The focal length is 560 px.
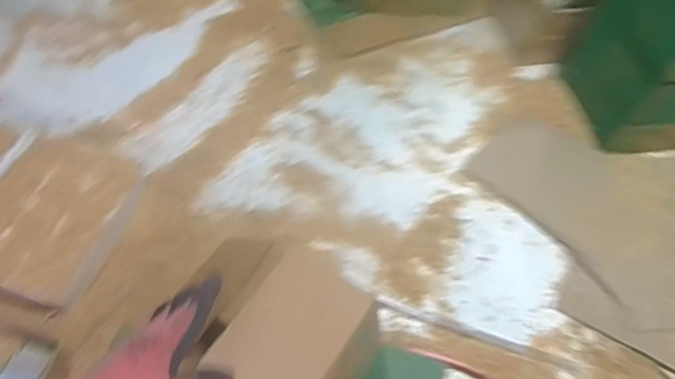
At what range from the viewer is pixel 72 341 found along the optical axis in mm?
687

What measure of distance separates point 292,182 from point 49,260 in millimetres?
392

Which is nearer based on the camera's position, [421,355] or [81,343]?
[81,343]

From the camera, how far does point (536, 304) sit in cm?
87.1

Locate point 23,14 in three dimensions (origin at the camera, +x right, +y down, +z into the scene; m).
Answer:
(-0.596, -0.335, 0.994)

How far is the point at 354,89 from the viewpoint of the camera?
3.422ft

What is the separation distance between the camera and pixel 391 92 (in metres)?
1.055

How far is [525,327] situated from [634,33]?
444 mm

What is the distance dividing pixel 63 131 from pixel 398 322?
1.926 ft

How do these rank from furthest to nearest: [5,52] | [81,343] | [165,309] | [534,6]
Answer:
[534,6] > [5,52] > [81,343] > [165,309]

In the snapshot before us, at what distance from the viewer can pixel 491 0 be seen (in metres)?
1.159

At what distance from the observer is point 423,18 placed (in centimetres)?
115.1

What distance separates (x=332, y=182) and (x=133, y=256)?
340 millimetres

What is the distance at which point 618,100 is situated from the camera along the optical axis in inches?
37.33

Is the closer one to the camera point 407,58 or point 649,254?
point 649,254

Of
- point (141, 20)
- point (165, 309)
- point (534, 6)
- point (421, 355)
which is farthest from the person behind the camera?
point (534, 6)

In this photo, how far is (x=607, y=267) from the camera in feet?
3.020

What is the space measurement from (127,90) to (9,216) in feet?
1.120

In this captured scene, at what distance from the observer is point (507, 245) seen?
2.996 ft

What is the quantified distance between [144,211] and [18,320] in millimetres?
236

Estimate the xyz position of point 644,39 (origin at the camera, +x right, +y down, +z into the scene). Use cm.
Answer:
(42.0, -21.0, 86.4)

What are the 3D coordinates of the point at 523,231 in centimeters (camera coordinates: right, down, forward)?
(28.5, 6.7, 93.4)

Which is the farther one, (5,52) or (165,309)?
(5,52)
